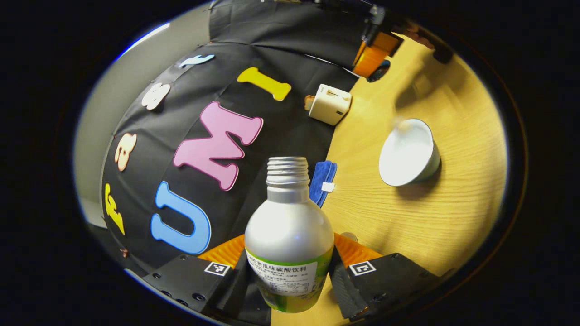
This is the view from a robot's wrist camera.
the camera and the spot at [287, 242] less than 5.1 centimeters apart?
No.
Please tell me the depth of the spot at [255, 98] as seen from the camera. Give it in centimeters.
61.6 centimeters.
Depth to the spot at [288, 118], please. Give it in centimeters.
64.1 centimeters.
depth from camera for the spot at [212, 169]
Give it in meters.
0.505 meters.
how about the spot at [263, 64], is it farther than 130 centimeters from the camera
No.
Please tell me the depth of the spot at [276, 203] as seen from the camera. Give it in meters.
0.089 meters.
